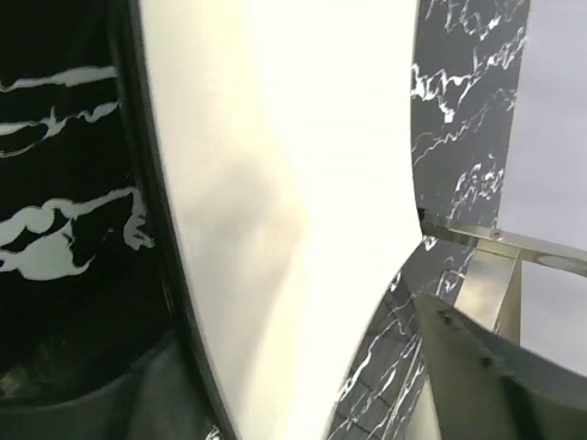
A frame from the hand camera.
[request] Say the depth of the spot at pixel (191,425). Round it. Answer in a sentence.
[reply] The distance between the lens and the spot at pixel (191,425) is 4 in.
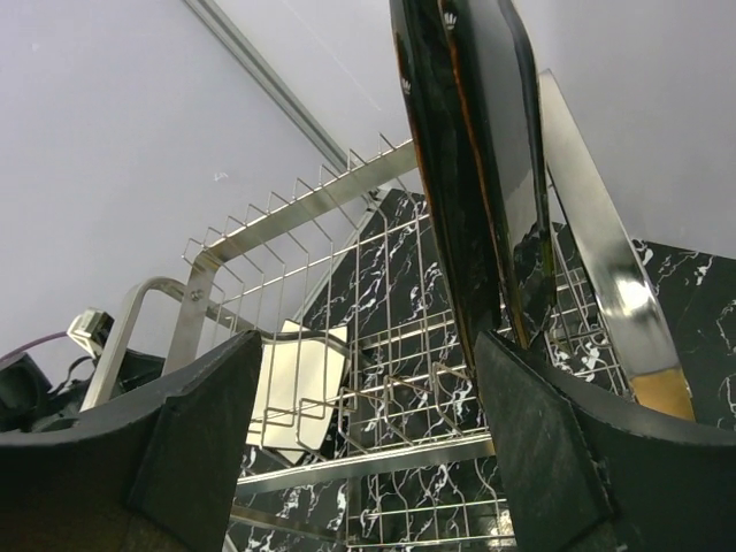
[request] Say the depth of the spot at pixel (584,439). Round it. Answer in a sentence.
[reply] The distance between the lens and the spot at pixel (584,439) is 3 in.
